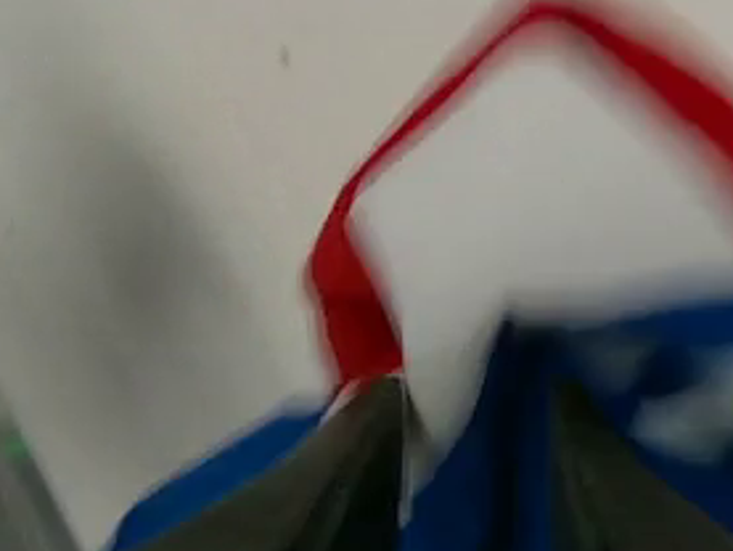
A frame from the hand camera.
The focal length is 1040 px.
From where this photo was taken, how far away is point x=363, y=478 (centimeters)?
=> 10.8 centimeters
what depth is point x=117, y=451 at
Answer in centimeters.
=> 50.1 centimeters
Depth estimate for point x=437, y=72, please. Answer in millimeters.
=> 456 millimeters
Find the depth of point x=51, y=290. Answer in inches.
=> 21.1 inches
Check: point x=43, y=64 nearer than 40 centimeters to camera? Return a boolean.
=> false
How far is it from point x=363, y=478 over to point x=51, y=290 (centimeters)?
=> 45.5 centimeters
